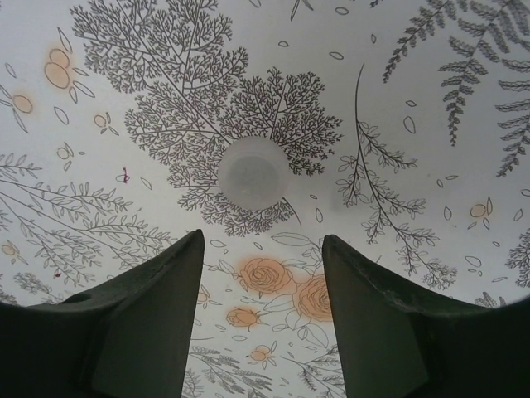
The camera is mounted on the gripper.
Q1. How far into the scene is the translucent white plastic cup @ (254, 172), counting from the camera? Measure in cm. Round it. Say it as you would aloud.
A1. Fifteen centimetres

